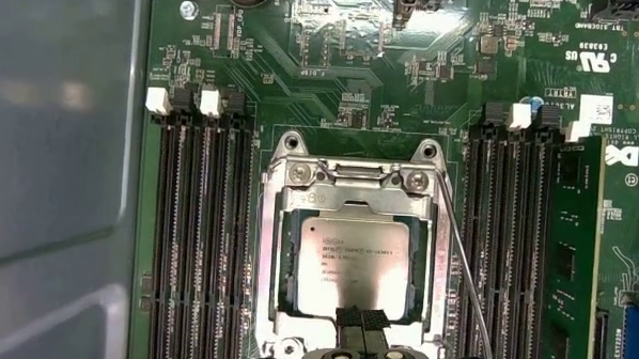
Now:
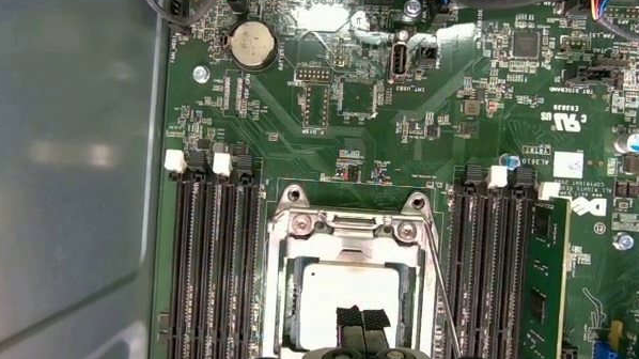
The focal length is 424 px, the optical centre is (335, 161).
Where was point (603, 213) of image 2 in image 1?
[635, 162]
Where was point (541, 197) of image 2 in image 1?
[569, 139]
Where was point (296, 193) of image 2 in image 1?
[294, 141]
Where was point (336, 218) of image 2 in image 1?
[338, 167]
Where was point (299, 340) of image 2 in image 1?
[297, 304]
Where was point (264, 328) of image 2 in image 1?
[258, 292]
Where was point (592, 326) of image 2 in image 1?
[623, 289]
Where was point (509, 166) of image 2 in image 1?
[532, 106]
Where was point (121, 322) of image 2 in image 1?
[96, 280]
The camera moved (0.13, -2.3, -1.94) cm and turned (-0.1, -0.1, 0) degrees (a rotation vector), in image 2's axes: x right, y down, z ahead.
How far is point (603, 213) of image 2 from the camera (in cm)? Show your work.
Same point in image 1: (635, 162)
Lens distortion: small
Without the rotation = (635, 162) rotated by (0.1, 0.1, 0) degrees = (636, 161)
Shift in y = 161 − 213 = -52 px
Pixels from centre = 161 − 161 = 0 px
Depth = (focal length × move down − pixels from centre × move ahead) ÷ shift = (424 × (-2.3) − 0 × (-1.94)) ÷ (-52) = (-975.2 − 0) ÷ (-52) = -975.2 ÷ (-52) = 18.8 cm
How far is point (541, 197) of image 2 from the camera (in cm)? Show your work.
Same point in image 1: (569, 139)
Lens distortion: small
Without the rotation = (569, 139) rotated by (0.1, 0.1, 0) degrees = (570, 138)
Shift in y = 138 − 197 = -59 px
Pixels from centre = 138 − 161 = -23 px
Depth = (focal length × move down − pixels from centre × move ahead) ÷ shift = (424 × (-2.3) − (-23) × (-1.94)) ÷ (-59) = (-975.2 − 44.62) ÷ (-59) = -1019.82 ÷ (-59) = 17.3 cm
